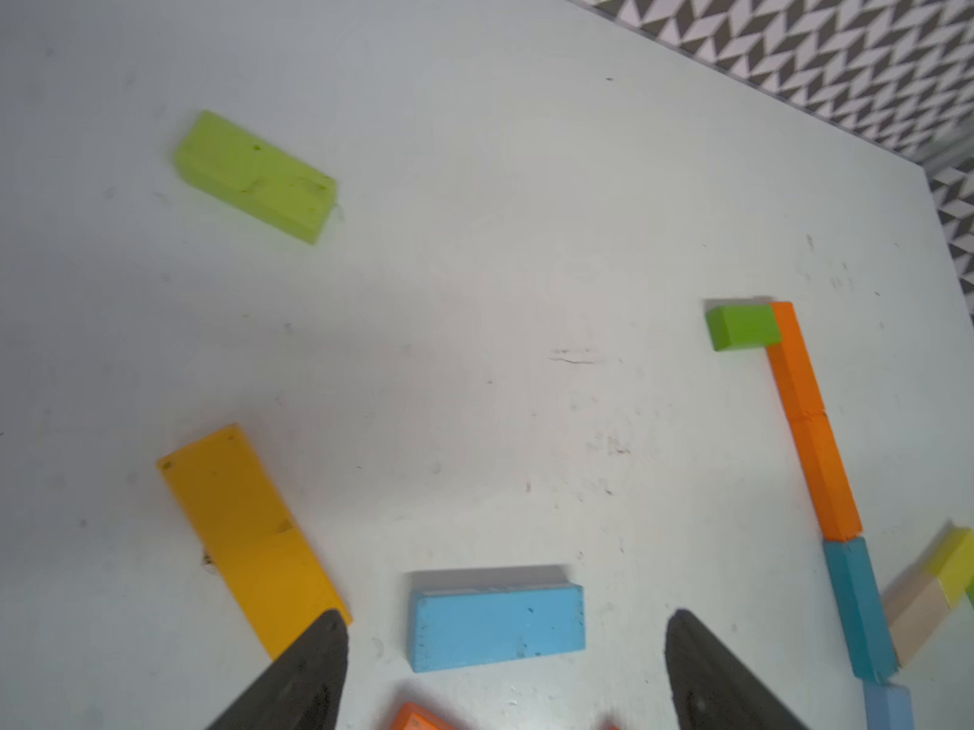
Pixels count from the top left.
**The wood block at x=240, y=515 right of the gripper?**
nope

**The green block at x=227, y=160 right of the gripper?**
nope

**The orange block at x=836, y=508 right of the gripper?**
yep

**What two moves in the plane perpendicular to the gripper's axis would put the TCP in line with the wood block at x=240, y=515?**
99 mm left, 28 mm down

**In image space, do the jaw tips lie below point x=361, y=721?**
nope

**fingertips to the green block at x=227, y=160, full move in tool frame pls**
120 mm left, 92 mm up, 151 mm forward

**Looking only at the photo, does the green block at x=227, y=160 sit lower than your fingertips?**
nope

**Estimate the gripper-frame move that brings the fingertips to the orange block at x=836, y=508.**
262 mm right, 124 mm down, 175 mm forward

